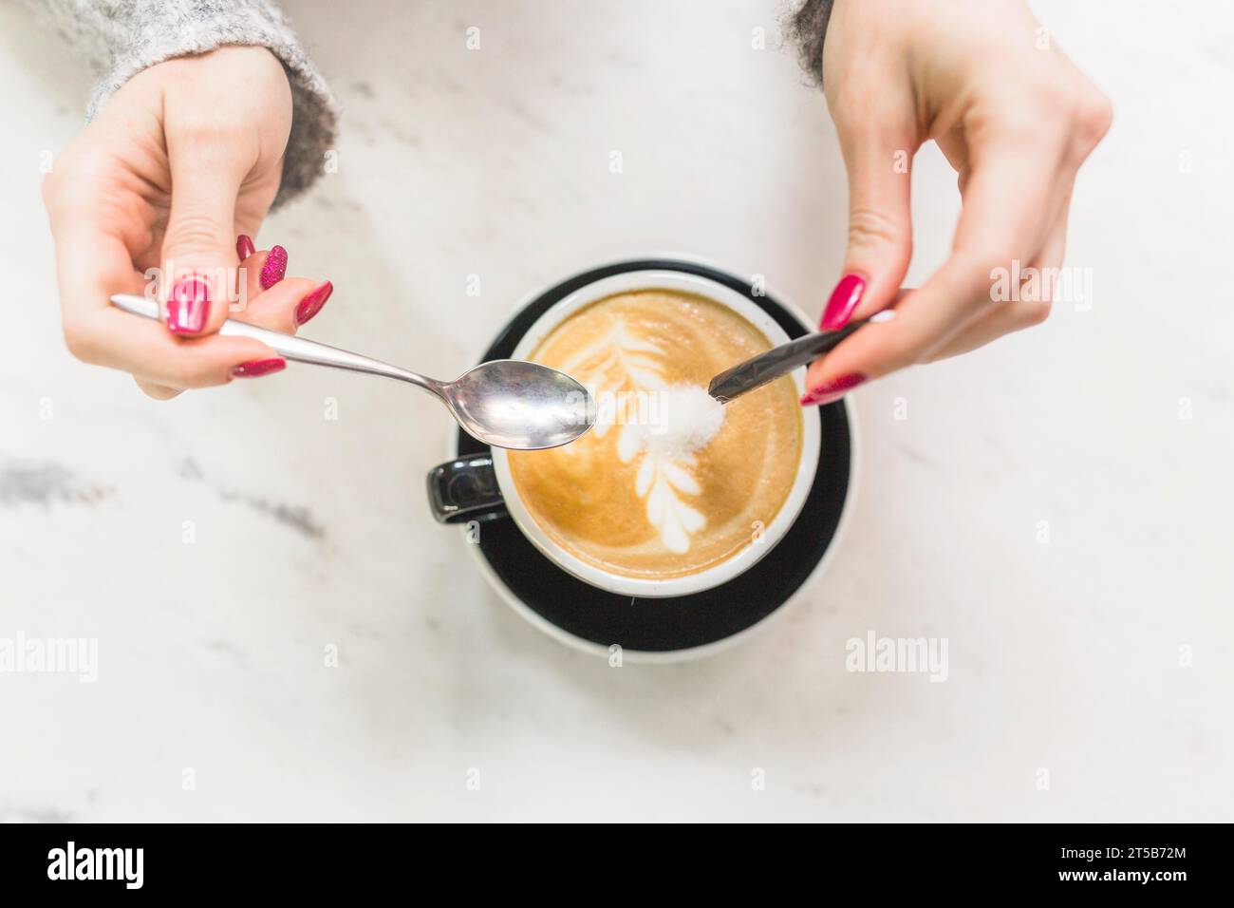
the silver spoon at 470,397 actual length:
147 millimetres
the white cup width across:
97 millimetres
real distance the black saucer at 691,608 to the white cup at 749,549:
43 millimetres
the black saucer est. width:
127 millimetres
